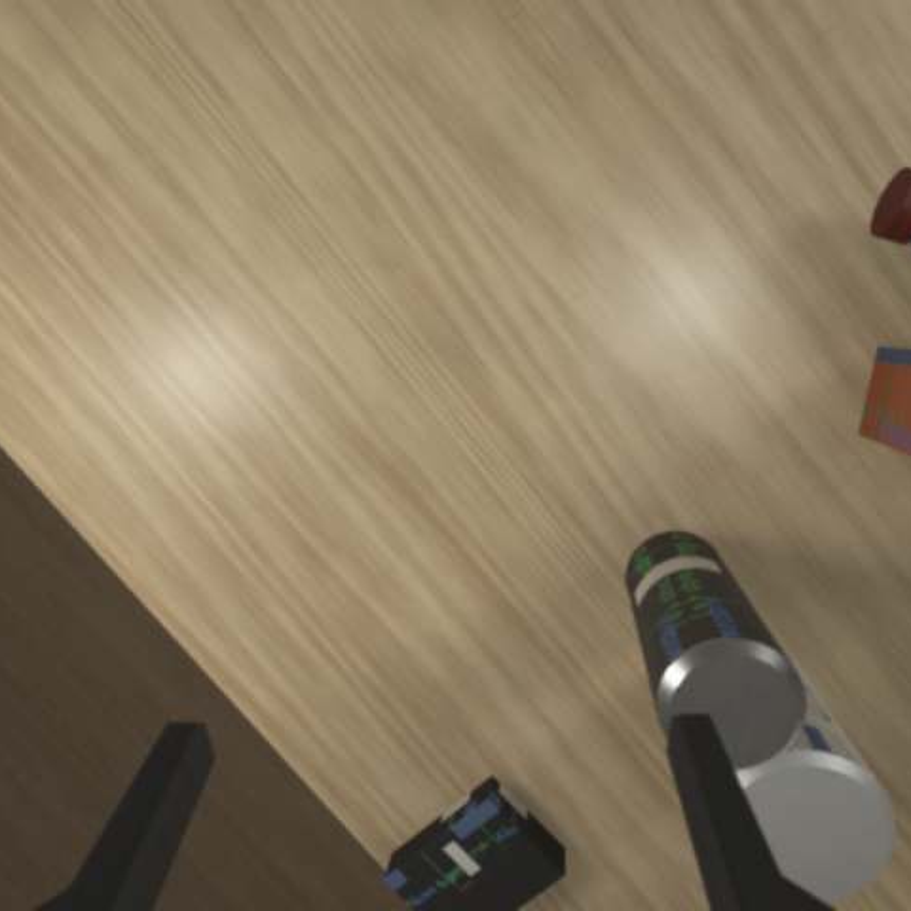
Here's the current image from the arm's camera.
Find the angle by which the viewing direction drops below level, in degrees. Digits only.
75

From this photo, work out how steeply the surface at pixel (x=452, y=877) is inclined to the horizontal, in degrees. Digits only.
0

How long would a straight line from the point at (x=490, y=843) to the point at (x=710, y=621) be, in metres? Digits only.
0.228

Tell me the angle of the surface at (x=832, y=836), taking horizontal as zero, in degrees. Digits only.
0

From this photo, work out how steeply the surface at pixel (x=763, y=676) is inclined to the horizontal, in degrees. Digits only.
0

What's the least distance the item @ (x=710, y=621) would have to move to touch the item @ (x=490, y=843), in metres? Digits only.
0.138

